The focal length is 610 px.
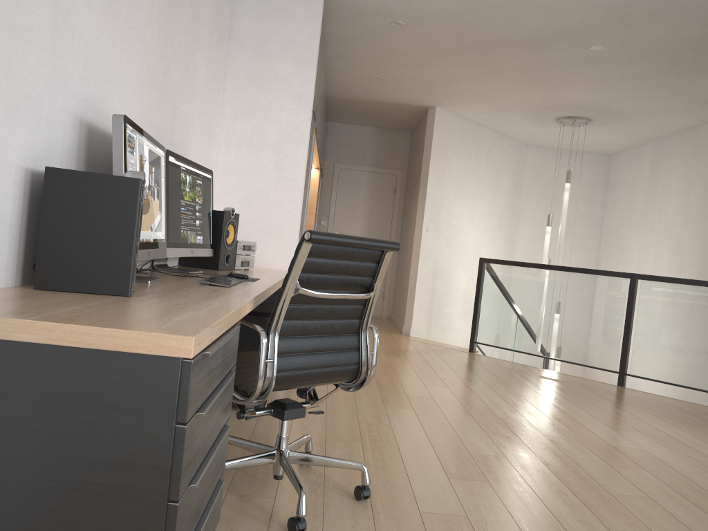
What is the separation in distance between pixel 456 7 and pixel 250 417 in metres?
3.34

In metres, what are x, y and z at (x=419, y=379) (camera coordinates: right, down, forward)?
(0.50, 0.88, 4.72)

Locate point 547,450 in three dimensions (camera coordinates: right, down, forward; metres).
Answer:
(1.03, 0.98, 3.24)

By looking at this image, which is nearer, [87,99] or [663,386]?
[87,99]

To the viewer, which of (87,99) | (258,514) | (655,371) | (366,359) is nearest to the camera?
(87,99)

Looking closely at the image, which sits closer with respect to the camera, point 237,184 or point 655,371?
point 237,184

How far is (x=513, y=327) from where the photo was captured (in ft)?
20.2

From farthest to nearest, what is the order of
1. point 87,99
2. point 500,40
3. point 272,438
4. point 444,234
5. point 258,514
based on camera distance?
point 444,234
point 500,40
point 272,438
point 258,514
point 87,99

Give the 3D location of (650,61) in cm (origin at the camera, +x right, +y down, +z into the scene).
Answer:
(238, -164, 493)

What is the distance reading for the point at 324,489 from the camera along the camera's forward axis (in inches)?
94.6

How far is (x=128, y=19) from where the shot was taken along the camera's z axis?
2.26m

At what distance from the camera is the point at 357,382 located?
2360mm

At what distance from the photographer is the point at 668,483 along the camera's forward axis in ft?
9.57

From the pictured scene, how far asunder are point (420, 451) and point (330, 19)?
3374mm

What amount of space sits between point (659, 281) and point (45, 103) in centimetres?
497

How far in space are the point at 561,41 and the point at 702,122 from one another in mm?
2828

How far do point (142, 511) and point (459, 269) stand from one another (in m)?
6.91

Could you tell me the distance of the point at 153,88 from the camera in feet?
8.65

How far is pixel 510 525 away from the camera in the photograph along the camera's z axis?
2.26 m

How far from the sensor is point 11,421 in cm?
115

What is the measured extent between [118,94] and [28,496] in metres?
1.54

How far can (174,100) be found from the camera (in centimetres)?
298

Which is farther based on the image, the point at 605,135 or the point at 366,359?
the point at 605,135
